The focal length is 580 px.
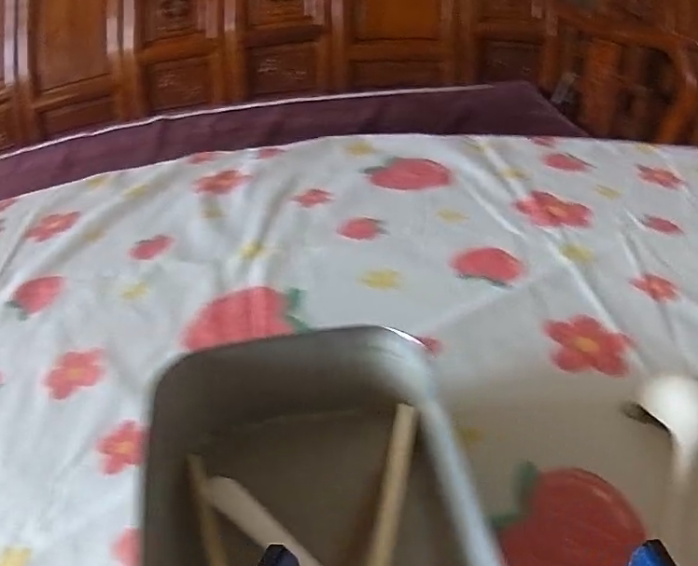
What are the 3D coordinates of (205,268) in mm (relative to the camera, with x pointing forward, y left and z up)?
(414, 105, 14)

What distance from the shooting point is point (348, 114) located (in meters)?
1.025

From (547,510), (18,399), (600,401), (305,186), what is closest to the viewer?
(547,510)

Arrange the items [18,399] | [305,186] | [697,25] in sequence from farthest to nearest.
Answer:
[697,25] → [305,186] → [18,399]

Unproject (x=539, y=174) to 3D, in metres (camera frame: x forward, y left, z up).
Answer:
(0.531, -0.179, 0.110)

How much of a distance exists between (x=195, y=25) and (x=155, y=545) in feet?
3.785

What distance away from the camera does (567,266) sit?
0.395 meters

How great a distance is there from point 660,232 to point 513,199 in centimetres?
13.2

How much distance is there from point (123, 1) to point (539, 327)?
115.9 centimetres

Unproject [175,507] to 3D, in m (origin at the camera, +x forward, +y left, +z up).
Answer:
(0.225, 0.077, -0.091)

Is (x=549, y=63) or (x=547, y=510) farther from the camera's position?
(x=549, y=63)

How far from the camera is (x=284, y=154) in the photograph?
581 millimetres

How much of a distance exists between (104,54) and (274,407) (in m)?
1.128

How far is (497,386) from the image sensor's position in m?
0.298

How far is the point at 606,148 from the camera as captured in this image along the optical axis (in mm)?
606

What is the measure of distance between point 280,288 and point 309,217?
100mm

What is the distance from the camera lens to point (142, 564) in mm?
168

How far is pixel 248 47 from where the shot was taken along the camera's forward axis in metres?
1.133

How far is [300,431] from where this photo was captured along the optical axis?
0.277m

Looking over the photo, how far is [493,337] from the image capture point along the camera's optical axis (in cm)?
33.3

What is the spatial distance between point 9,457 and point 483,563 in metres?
0.264

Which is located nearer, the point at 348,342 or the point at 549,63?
the point at 348,342

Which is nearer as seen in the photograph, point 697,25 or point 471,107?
point 471,107
